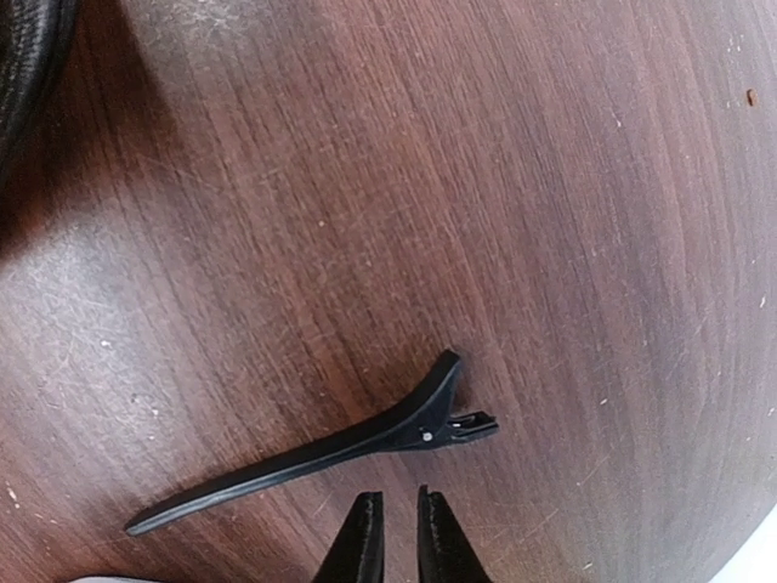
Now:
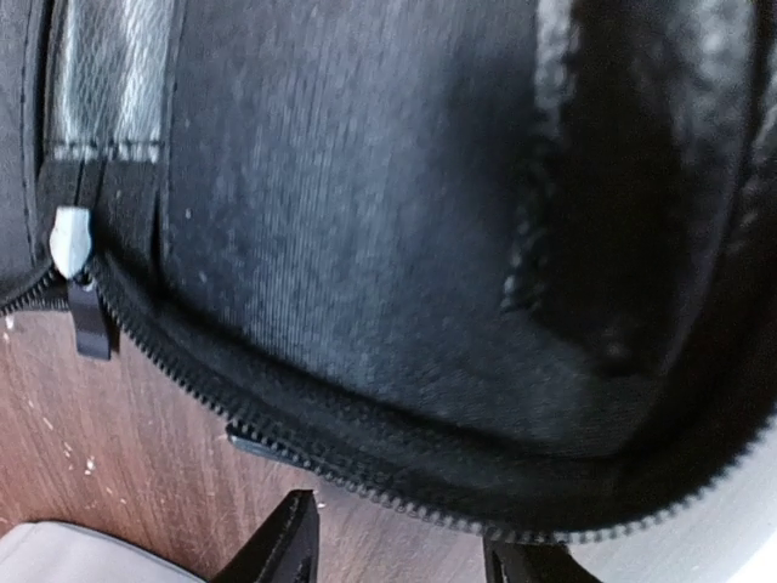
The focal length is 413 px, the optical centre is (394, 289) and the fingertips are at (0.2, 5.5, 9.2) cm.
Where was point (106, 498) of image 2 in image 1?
[50, 531]
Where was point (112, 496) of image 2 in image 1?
[57, 525]
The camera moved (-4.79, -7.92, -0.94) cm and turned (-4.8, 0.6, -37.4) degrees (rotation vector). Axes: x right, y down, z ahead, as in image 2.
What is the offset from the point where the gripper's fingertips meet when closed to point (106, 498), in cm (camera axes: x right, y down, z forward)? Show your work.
Same point in image 1: (50, 531)
Lens distortion: too large to triangulate
Depth ≈ 9.9 cm
Right of the camera ≈ -9.4 cm
Down from the camera ≈ 6.8 cm
Offset = (right, down, depth) - fingertips = (-9.4, 6.8, 9.9) - (0.2, 5.5, 9.2) = (-9.6, 1.3, 0.7) cm
Between the fingers? no
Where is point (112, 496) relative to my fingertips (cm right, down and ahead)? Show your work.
Same point in image 1: (57, 525)
Lens distortion: too large to triangulate
Depth ≈ 9.9 cm
Right of the camera ≈ -9.0 cm
Down from the camera ≈ 6.6 cm
Offset = (right, down, depth) - fingertips = (-9.0, 6.6, 9.9) - (0.2, 5.5, 9.2) = (-9.2, 1.1, 0.7) cm
Between the fingers? no
